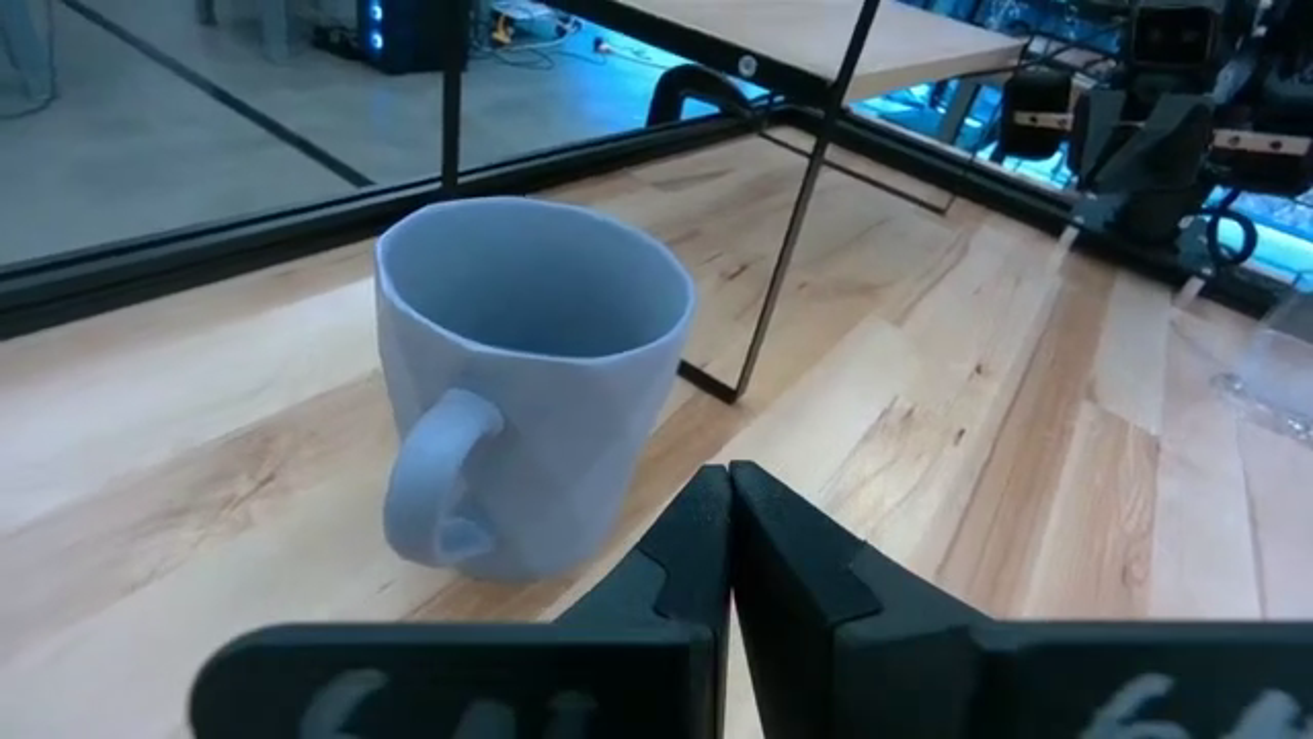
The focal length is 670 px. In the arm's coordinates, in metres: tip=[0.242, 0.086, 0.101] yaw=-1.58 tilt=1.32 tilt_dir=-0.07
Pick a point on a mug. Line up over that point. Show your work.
Mug: pixel (536, 296)
Spot straight below the gripper: below the picture
Gap right in the picture ≈ -0.044 m
Gap up in the picture ≈ 0.121 m
Picture right, in the arm's axes = (cos(yaw), sin(yaw)) = (cos(-1.58), sin(-1.58)) = (-0.009, -1.000)
Picture up, in the arm's axes = (-sin(yaw), cos(yaw)) = (1.000, -0.009)
Move = gap right × picture right + gap up × picture up = -0.044 × (-0.009, -1.000) + 0.121 × (1.000, -0.009) = (0.121, 0.043) m
Goal = tip + move = (0.242, 0.086) + (0.121, 0.043) = (0.363, 0.129) m
Distance to move = √(0.121² + 0.043²) = 0.128 m
Lined up before the move (within 0.02 m)? 0.128 ≥ 0.02, so no
